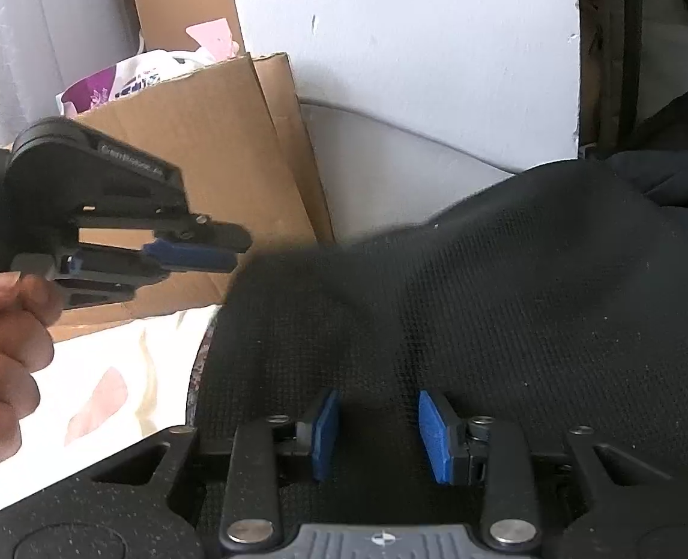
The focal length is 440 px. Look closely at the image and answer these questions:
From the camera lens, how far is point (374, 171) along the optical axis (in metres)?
0.322

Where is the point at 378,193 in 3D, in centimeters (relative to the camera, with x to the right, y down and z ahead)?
(2.5, -6.4, 33.1)

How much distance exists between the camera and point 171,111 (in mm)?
271

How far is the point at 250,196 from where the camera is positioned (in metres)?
0.321

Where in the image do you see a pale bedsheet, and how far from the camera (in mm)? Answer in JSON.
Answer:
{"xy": [108, 370], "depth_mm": 337}

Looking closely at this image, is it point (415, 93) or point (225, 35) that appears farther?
point (225, 35)

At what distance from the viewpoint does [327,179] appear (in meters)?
0.329

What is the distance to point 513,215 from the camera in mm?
208

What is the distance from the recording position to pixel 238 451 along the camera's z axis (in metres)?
0.080

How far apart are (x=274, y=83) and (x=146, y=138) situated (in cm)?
10.1

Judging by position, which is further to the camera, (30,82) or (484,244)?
(30,82)

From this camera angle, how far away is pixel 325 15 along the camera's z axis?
0.264 m

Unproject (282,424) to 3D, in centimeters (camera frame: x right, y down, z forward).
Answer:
(-1.4, 3.2, 9.6)

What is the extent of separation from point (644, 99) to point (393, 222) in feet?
1.104

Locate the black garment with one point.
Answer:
(541,298)

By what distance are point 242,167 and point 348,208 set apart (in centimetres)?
8.8

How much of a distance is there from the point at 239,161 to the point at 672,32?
47.6 centimetres

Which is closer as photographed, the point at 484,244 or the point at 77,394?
the point at 484,244

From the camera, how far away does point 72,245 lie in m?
0.169
